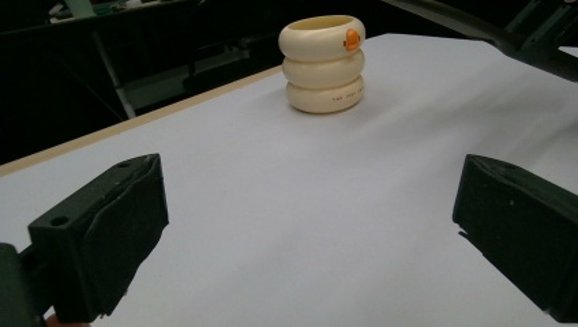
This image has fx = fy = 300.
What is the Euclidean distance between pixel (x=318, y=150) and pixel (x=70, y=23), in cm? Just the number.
98.8
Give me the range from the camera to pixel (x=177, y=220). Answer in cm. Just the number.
24.1
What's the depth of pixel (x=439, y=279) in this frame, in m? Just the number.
0.172
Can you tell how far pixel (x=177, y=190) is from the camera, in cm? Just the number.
27.5
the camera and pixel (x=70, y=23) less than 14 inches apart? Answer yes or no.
No.
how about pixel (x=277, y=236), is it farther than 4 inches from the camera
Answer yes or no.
Yes.
